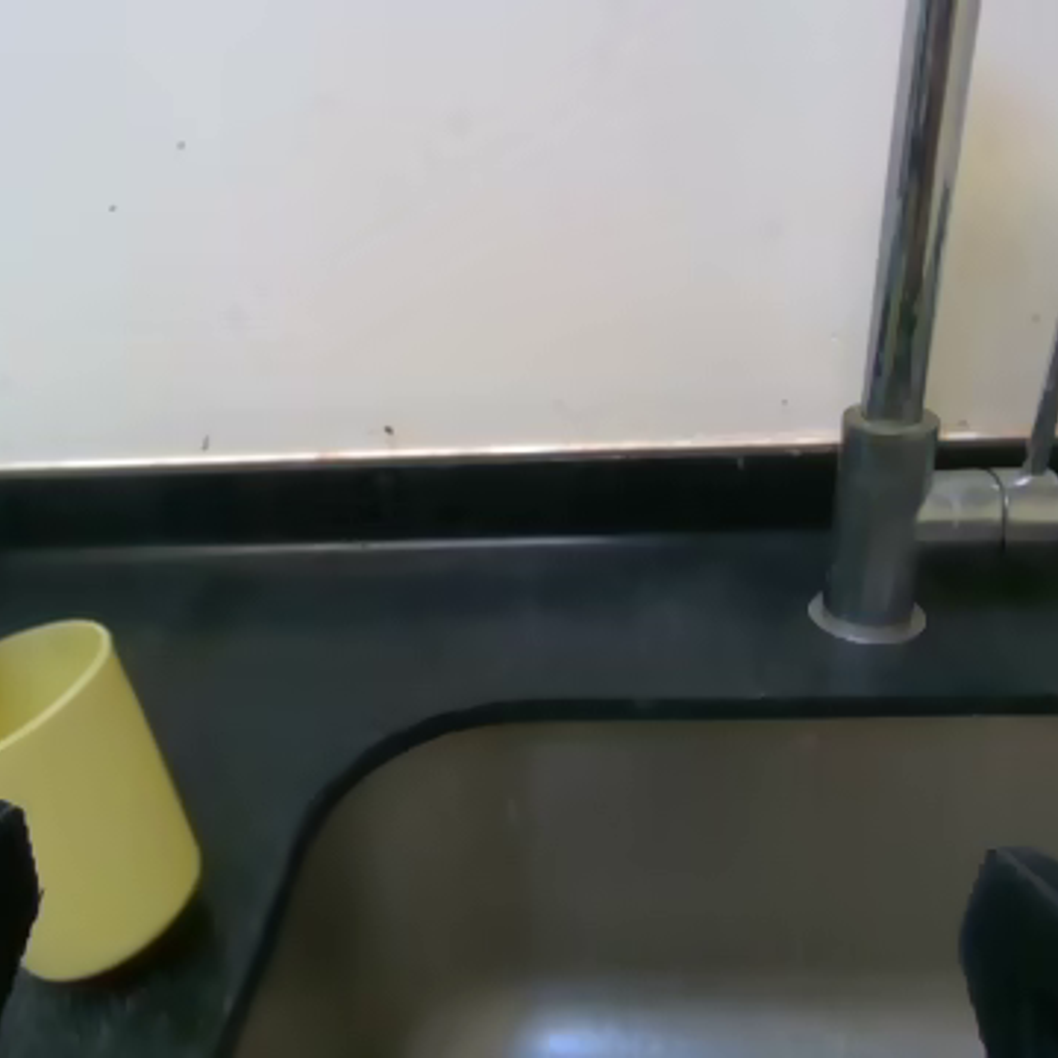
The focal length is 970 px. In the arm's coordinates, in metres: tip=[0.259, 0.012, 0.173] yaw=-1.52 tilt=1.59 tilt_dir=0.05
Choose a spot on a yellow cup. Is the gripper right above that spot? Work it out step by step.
Yellow cup: pixel (45, 800)
Spot straight below the gripper: below the image
Error right in the image: about -0.124 m
Error up in the image: about 0.110 m
Image right, in the arm's axes = (cos(yaw), sin(yaw)) = (cos(-1.52), sin(-1.52)) = (0.051, -0.999)
Image up, in the arm's axes = (-sin(yaw), cos(yaw)) = (0.999, 0.051)
Move = error right * image right + error up * image up = -0.124 * (0.051, -0.999) + 0.110 * (0.999, 0.051) = (0.104, 0.129) m
Goal = tip + move = (0.259, 0.012) + (0.104, 0.129) = (0.363, 0.141) m
Distance to move = sqrt(0.104^2 + 0.129^2) = 0.166 m
Lined up (within 0.02 m)? 0.166 >= 0.02, so no
